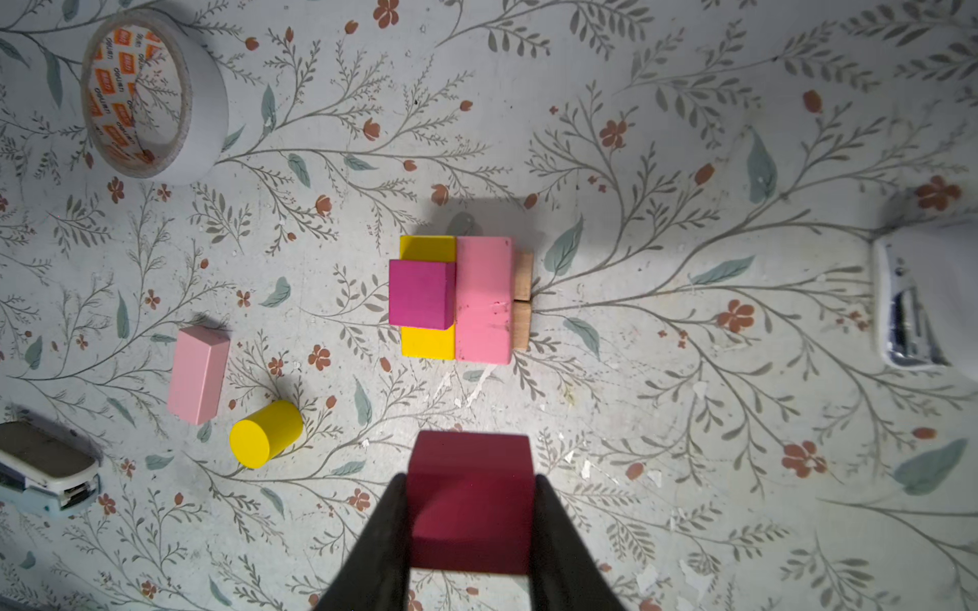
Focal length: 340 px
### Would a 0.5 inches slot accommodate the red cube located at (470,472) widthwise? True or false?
False.

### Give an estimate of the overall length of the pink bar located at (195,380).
2.5 inches.

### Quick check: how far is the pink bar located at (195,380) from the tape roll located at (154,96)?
7.4 inches.

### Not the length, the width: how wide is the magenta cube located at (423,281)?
1.2 inches.

